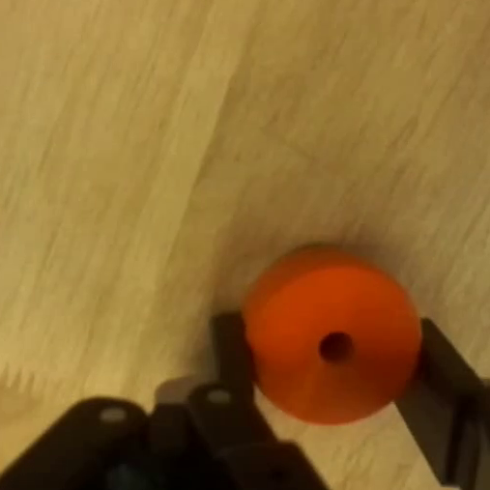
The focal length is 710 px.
The width of the orange disc seen at (311, 303) is 36 mm.
In this image, the depth of the orange disc seen at (311, 303) is roughly 149 mm.
